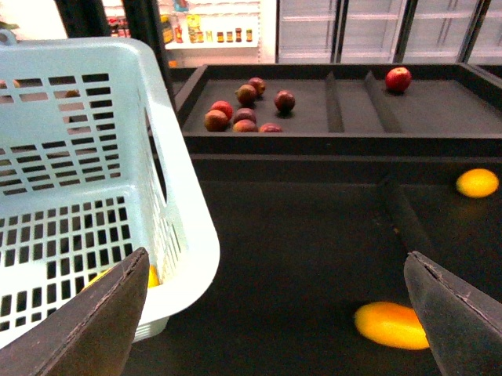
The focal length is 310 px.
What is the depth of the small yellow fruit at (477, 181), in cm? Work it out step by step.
Real size ≈ 6.7 cm
Edge pixels: (477, 168), (477, 197)
Size in pixels = 197 − 168 = 29 px
Depth = focal length × real size / size in pixels = 310 × 6.7 / 29 = 71.6 cm
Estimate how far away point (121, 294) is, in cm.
8.1
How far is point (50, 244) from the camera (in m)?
0.364
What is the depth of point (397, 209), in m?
0.683
